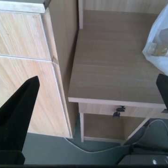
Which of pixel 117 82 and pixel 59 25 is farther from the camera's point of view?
pixel 117 82

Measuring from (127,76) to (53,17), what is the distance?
28.9 cm

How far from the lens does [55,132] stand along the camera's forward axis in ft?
3.026

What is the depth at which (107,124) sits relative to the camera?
3.295ft

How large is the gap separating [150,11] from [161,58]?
0.353 metres

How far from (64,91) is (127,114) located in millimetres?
237

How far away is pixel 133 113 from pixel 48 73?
318mm

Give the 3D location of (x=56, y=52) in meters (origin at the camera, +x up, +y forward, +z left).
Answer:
(0.077, 0.387, 0.070)

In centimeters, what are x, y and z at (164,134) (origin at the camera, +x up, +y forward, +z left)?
(-34.6, 107.3, -54.8)

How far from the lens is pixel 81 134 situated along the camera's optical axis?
0.876 m

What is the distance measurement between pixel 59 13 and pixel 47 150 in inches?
35.64

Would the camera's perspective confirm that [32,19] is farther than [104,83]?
No

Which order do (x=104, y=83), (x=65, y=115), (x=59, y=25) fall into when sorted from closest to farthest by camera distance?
1. (x=59, y=25)
2. (x=104, y=83)
3. (x=65, y=115)

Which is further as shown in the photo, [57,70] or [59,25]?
[57,70]

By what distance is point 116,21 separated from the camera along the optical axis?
67.0 centimetres

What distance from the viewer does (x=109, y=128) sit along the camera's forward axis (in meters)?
0.994

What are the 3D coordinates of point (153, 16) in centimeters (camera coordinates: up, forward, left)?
(29.7, 69.7, -30.6)

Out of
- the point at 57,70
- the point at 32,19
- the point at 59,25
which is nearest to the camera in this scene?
the point at 32,19

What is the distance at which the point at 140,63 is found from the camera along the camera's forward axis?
536 mm

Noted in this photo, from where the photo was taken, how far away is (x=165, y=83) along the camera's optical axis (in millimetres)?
116

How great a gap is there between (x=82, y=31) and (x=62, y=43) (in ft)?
0.706

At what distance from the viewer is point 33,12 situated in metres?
0.284

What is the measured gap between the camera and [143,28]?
2.122 ft
